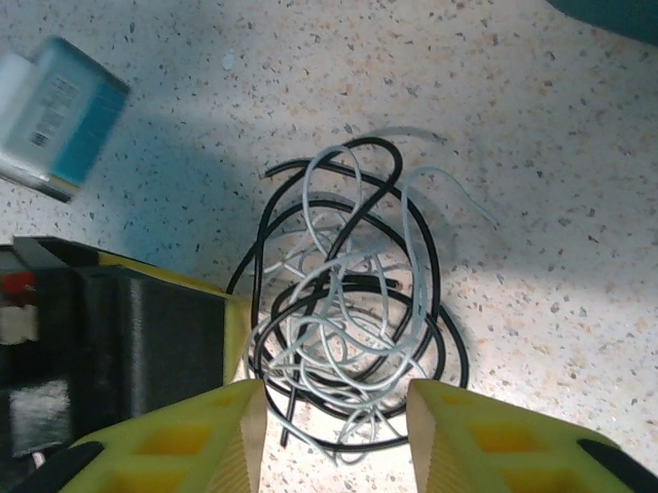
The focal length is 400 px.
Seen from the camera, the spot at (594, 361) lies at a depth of 6.1 inches.
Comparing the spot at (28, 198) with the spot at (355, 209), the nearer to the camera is the spot at (355, 209).
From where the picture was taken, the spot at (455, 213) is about 6.6 inches away.
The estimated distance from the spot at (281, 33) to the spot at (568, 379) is 7.7 inches.
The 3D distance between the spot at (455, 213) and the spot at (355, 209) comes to 1.7 inches.
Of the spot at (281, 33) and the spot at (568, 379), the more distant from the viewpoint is the spot at (281, 33).
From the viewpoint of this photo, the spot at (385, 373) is 7.1 inches away.
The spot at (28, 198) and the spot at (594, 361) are 12.2 inches apart.
